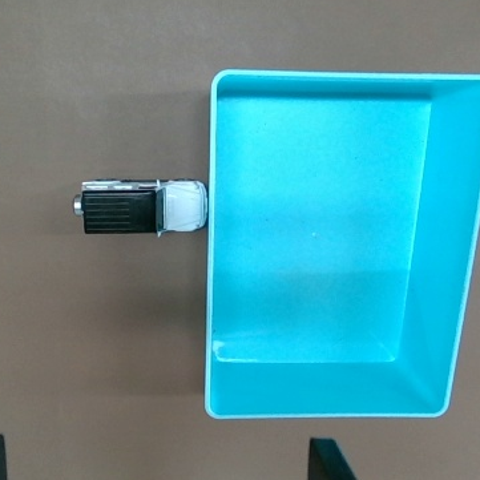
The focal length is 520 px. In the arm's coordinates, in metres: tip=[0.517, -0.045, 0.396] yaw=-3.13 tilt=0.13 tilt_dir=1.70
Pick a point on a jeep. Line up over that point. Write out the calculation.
Jeep: pixel (138, 209)
Where the gripper would land: (175, 234)
Offset right in the image ≈ -0.035 m
Offset up in the image ≈ 0.028 m
Image right, in the arm's axes = (cos(yaw), sin(yaw)) = (cos(-3.13), sin(-3.13)) = (-1.000, -0.012)
Image up, in the arm's axes = (-sin(yaw), cos(yaw)) = (0.012, -1.000)
Move = offset right × image right + offset up × image up = -0.035 × (-1.000, -0.012) + 0.028 × (0.012, -1.000) = (0.035, -0.028) m
New position = tip + move = (0.517, -0.045) + (0.035, -0.028) = (0.552, -0.073) m
Distance to move = √(0.035² + (-0.028)²) = 0.045 m
Lined up to begin with (within 0.02 m)? 0.045 ≥ 0.02, so no
